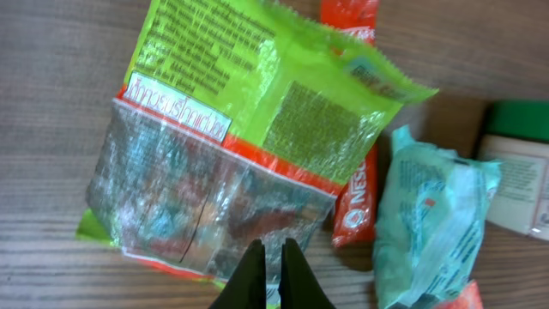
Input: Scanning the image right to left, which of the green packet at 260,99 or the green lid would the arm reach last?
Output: The green packet.
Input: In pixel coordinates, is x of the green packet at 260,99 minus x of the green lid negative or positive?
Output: Negative.
